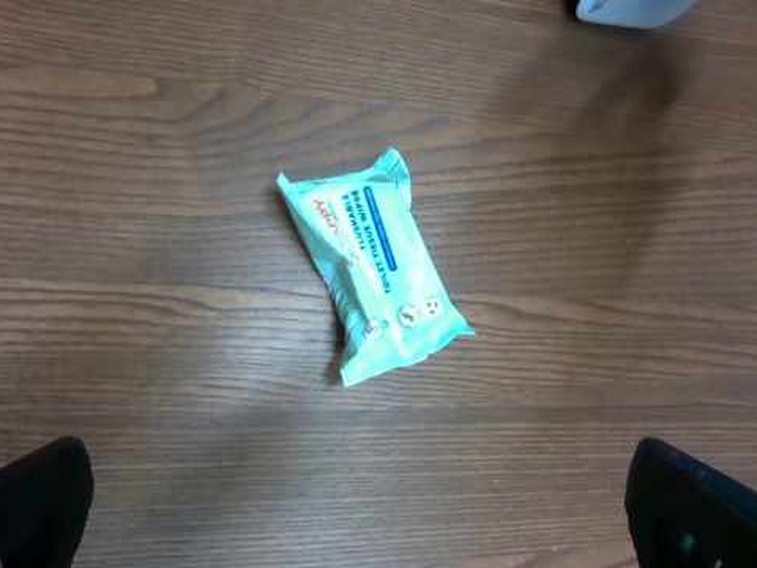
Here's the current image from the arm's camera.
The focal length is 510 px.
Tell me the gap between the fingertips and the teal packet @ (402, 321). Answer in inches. 7.6 inches.
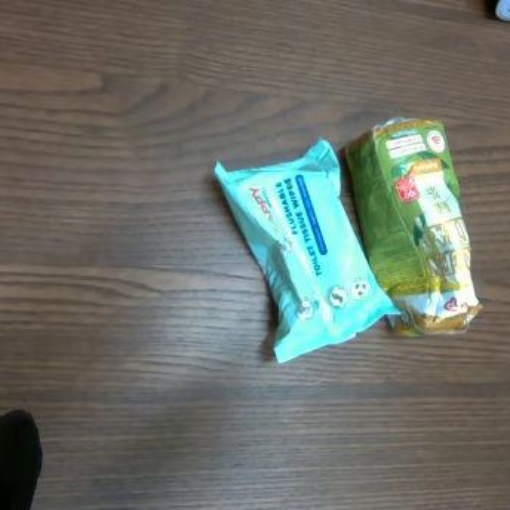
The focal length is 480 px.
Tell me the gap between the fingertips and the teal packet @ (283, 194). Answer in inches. 8.1 inches.
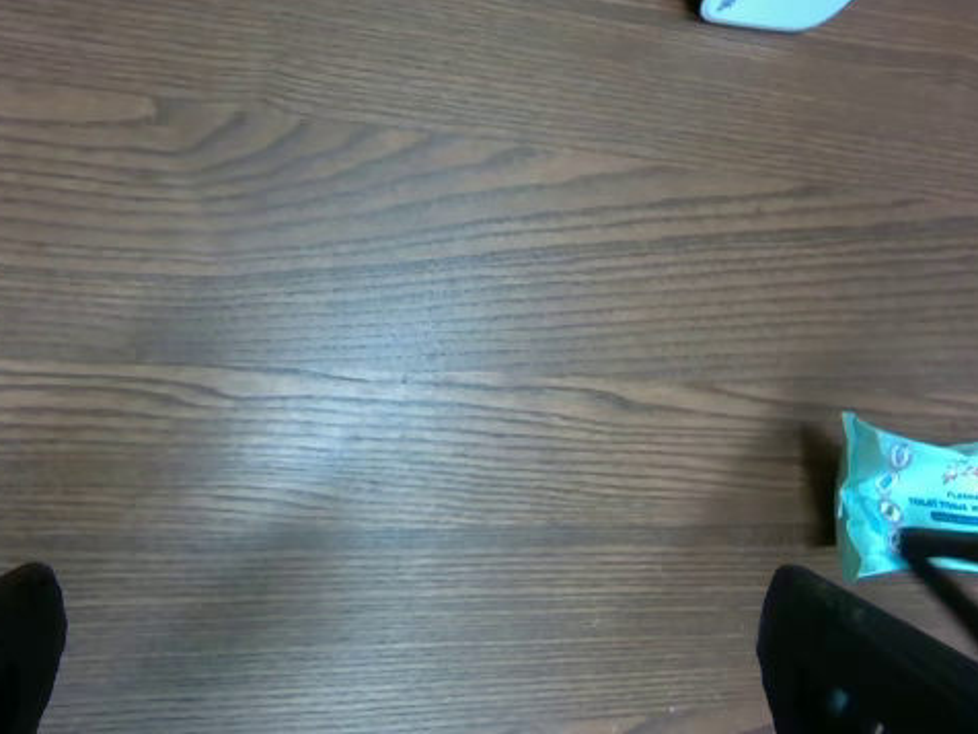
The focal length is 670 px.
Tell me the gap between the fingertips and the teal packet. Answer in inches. 13.5 inches.
